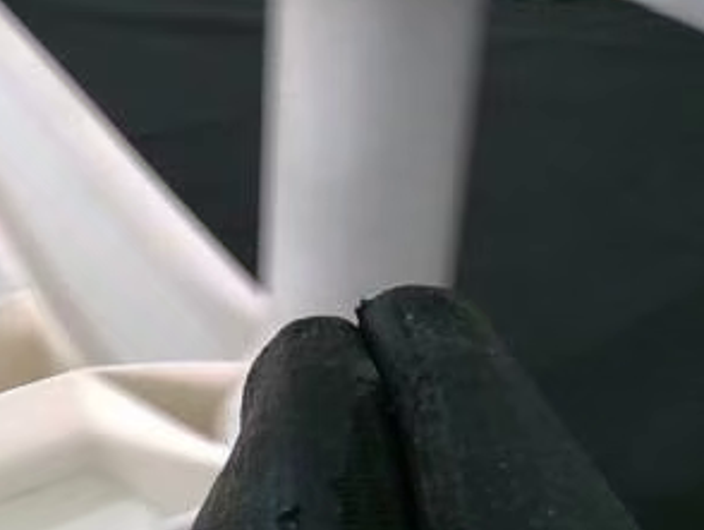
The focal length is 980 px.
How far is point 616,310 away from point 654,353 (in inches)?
0.90

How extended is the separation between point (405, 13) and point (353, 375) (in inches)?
3.65

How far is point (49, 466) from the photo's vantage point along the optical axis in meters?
0.206

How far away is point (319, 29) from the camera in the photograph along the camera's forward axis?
16.1 centimetres

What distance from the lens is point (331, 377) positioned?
78 millimetres

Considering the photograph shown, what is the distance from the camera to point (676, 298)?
0.334m

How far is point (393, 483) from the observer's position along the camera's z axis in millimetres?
69

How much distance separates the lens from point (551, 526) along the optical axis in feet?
0.208

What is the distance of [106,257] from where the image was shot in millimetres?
294

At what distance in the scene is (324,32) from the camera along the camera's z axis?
0.161m

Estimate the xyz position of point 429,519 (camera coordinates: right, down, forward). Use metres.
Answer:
(0.005, 0.017, 0.066)

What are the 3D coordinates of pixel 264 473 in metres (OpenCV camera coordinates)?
(-0.006, 0.014, 0.068)

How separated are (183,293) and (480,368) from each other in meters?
0.210

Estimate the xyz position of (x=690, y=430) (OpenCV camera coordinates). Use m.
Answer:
(0.095, 0.046, 0.280)

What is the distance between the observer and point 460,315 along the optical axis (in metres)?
0.090
